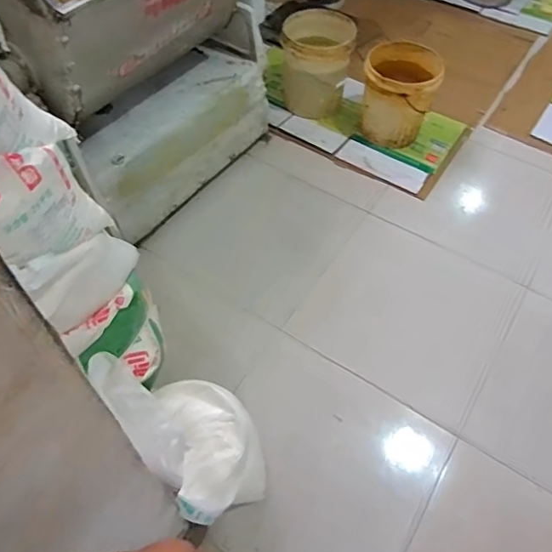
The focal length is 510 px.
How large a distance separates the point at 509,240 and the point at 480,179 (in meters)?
0.274

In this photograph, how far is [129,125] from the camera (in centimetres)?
167.0

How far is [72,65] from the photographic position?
126.7 centimetres

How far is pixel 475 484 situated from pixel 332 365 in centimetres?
48.8

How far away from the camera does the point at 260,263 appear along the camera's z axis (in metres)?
1.797

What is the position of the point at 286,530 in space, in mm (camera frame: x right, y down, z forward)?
(25, 655, 1341)

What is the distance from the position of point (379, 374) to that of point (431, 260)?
496mm

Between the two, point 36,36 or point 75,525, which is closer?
point 75,525

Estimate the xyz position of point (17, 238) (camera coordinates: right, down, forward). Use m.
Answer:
(-0.467, -0.068, 0.911)

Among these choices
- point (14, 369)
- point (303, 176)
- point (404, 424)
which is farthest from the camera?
point (303, 176)

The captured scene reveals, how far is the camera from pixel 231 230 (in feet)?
6.070

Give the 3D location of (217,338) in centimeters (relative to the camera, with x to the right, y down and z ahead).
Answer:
(-19.3, 20.1, 167.5)

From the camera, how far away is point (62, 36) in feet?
3.905

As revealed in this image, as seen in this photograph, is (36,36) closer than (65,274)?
No

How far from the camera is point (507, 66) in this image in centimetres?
249.0

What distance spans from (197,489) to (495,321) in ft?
3.520

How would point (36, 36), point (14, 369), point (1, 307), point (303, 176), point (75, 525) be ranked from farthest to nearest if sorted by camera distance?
point (303, 176) > point (36, 36) > point (75, 525) > point (14, 369) > point (1, 307)

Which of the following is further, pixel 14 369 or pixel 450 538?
pixel 450 538

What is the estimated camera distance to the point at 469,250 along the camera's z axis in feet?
6.027

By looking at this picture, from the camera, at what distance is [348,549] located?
132.8 centimetres

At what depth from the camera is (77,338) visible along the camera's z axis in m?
1.159

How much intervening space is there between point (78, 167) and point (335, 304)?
0.896 m

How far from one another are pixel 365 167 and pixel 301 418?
102.3 cm
